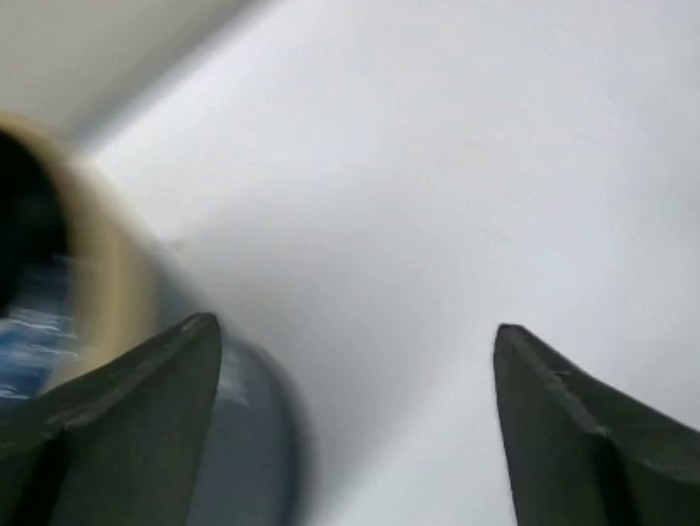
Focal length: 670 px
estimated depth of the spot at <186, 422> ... 13 centimetres
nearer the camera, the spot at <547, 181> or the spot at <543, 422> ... The spot at <543, 422>
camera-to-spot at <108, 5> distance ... 60 centimetres
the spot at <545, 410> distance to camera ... 10 centimetres
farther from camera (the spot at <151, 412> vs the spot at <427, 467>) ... The spot at <427, 467>
